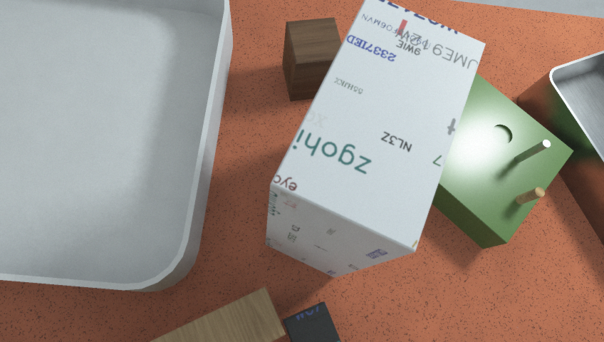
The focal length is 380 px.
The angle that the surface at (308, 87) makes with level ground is 90°.
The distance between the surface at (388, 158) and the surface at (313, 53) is 190 millimetres.
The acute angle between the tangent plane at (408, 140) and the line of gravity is 90°.
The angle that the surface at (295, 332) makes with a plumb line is 90°.
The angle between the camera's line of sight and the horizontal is 70°.
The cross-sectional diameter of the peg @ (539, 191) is 9 millimetres.
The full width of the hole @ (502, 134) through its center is 20 millimetres.
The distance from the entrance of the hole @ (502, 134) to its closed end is 3 millimetres.
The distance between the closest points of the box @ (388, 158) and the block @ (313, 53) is 41 millimetres.
